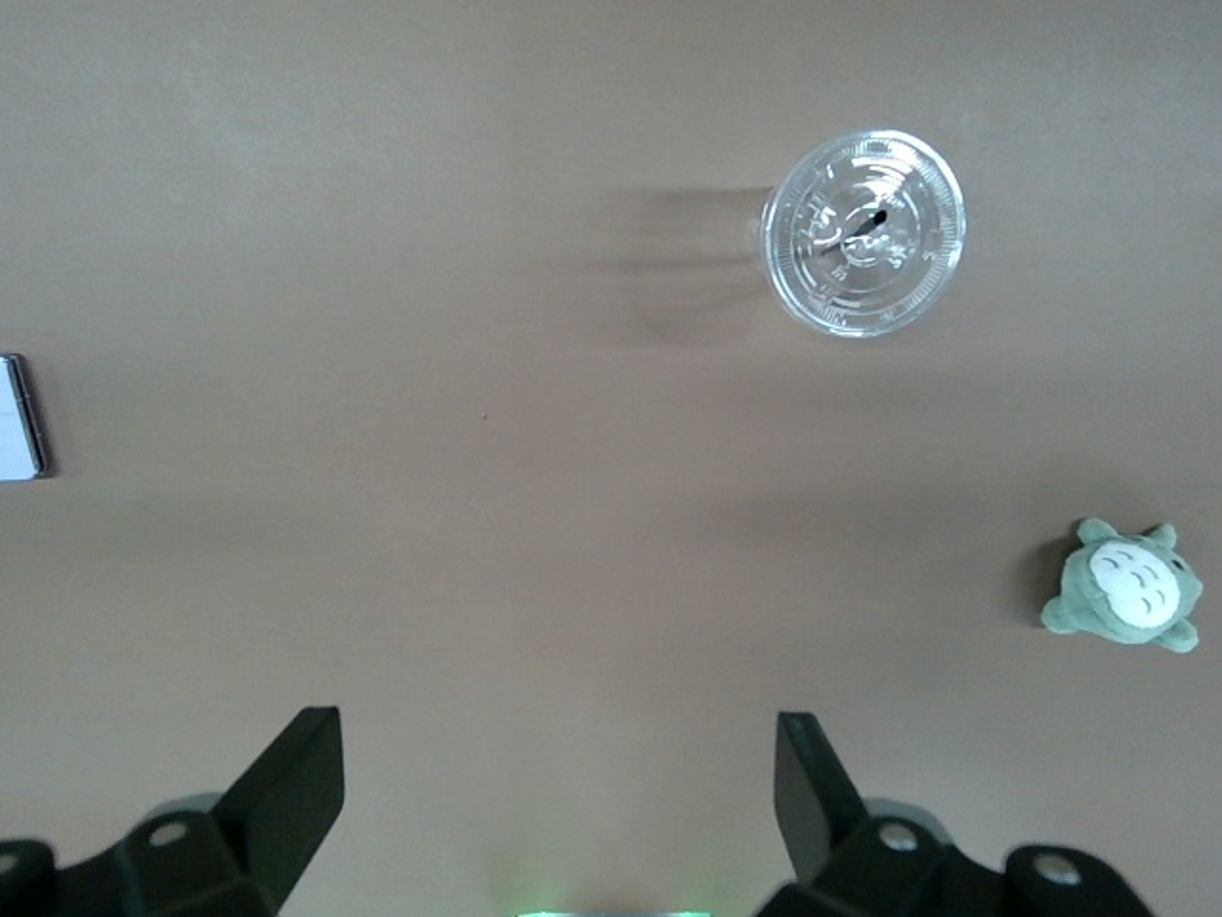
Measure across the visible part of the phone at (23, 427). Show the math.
Real size ≈ 8.3 cm
Edge pixels: (23, 360), (23, 480)
Size in pixels = 480 − 360 = 120 px
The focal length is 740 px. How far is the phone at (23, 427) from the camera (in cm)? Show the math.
Distance from the camera = focal length × real size ÷ size in pixels = 740 × 8.3 ÷ 120 = 51.2 cm
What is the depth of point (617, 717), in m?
0.608
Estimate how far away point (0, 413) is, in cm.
49.4
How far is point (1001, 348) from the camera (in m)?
0.524
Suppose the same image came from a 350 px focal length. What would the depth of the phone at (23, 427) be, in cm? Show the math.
Distance from the camera = focal length × real size ÷ size in pixels = 350 × 8.3 ÷ 120 = 24.2 cm
